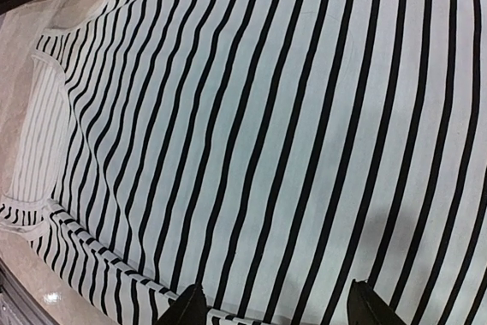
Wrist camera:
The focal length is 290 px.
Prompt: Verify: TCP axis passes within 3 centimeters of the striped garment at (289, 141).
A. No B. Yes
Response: B

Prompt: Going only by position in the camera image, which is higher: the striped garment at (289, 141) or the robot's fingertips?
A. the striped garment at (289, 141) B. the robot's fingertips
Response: A

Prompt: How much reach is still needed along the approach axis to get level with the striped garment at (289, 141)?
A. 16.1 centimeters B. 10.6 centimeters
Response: B

